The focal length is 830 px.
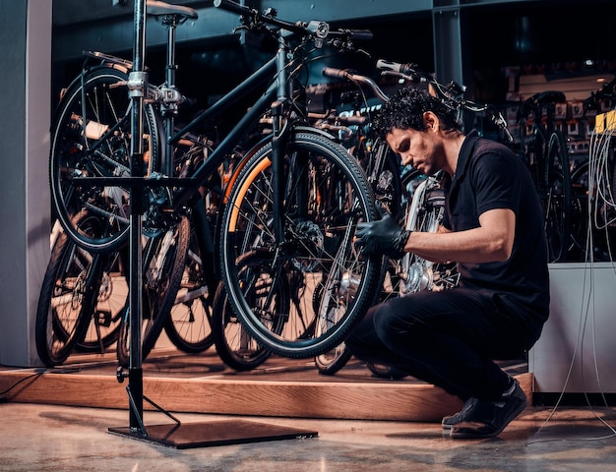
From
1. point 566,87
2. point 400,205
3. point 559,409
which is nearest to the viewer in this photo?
point 559,409

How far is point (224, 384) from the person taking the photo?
3480mm

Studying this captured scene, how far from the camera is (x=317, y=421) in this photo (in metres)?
3.31

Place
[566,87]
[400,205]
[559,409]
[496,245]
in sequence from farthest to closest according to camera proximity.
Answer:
1. [566,87]
2. [400,205]
3. [559,409]
4. [496,245]

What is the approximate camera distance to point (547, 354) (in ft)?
11.3

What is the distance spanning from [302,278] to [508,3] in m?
1.70

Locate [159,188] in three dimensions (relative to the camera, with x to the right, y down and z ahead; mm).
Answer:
(-593, -191, 3312)

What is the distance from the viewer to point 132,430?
3.00 metres

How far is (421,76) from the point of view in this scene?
3.56m

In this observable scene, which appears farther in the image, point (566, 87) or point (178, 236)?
point (566, 87)

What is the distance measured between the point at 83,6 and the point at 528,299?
351 centimetres

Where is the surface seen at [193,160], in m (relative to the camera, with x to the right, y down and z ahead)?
(-0.60, -0.39, 4.32)

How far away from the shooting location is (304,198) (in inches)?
112

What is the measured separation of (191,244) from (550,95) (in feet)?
8.22

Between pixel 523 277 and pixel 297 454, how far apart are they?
0.95 m

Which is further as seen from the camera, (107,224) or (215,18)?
(215,18)

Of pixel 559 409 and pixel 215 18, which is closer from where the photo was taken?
pixel 559 409

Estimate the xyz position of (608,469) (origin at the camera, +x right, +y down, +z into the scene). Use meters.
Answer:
(0.85, 0.66, 2.35)

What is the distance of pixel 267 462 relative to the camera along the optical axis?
99.3 inches

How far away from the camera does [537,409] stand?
11.2ft

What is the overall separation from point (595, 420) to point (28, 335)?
9.00 feet

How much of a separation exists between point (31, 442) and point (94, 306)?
132 cm

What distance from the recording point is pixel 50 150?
3758 millimetres
